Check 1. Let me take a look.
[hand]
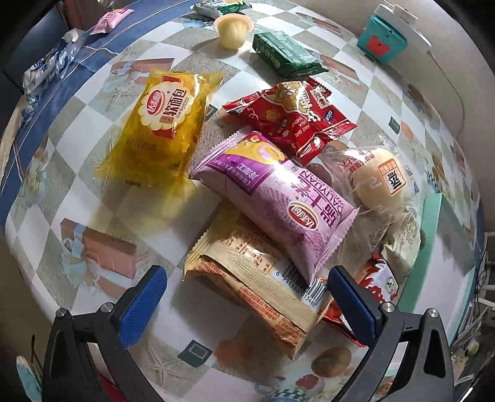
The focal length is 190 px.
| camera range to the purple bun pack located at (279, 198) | 9.7 centimeters |
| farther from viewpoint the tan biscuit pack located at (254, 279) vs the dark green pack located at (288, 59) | The dark green pack |
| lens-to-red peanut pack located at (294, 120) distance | 11.0 centimeters |
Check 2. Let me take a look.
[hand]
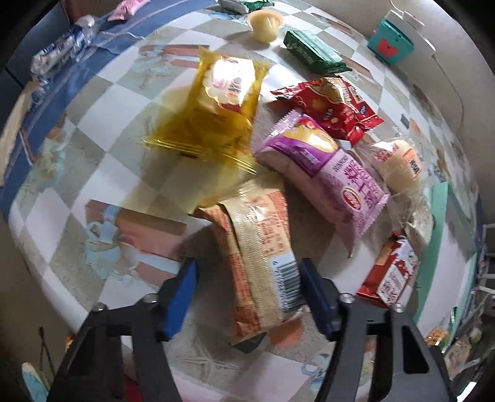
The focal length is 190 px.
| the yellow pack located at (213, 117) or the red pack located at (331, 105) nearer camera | The yellow pack |
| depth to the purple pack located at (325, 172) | 11.0 centimeters |
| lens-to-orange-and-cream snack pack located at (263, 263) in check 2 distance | 10.1 centimeters |
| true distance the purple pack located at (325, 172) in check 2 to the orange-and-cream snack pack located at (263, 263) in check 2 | 6.6 centimeters |
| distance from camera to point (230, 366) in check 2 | 11.6 centimeters |
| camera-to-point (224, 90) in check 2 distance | 10.2 centimeters |
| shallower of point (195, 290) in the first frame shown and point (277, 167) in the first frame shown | Point (277, 167) in the first frame shown |
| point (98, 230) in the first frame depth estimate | 12.2 centimeters |
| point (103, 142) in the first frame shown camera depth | 13.1 centimeters |
